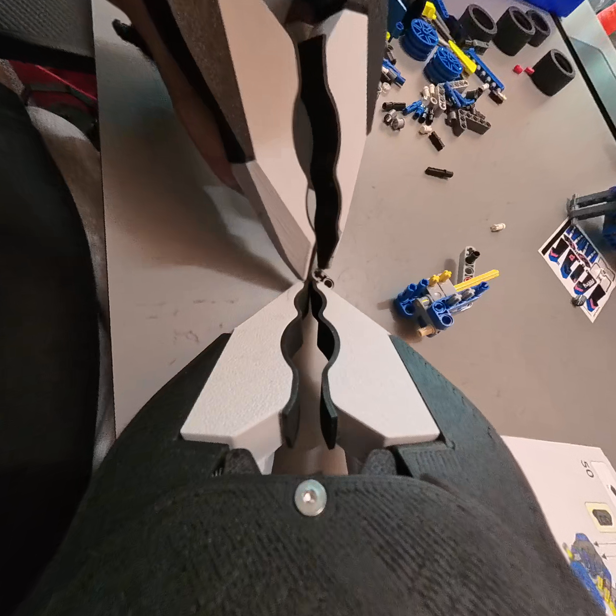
Along the camera's viewing axis, how much farther is the spot at (67,10) than the spot at (153,173) (meters)? Number only.
0.04
Check: the spot at (318,203) nearer than 0.07 m to camera? (yes/no)
no
From where this photo was taken, how far away is the spot at (497,248) (meters)? Number only.
0.22
The spot at (176,109) closer than 0.2 m to the lens? (yes/no)
yes
Estimate, in the real 3D scene, the distance from the spot at (417,43) to the spot at (67,10). Give it in meters. Number only.
0.27
